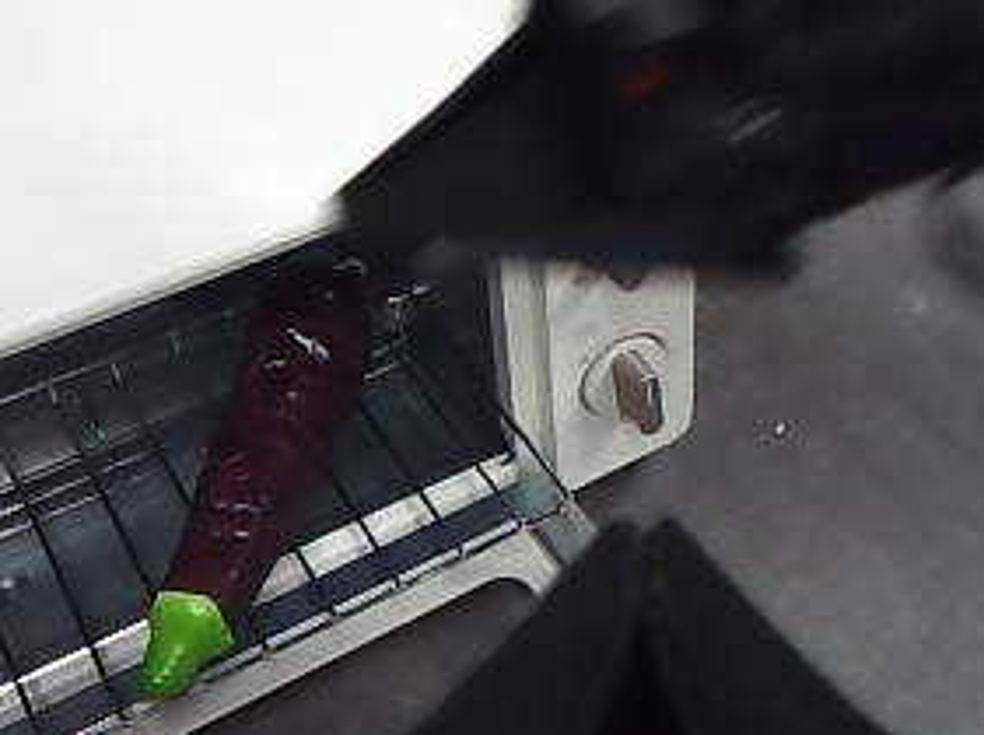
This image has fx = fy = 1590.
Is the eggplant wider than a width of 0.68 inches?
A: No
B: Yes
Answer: B
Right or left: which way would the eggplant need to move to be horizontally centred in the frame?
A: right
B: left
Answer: A
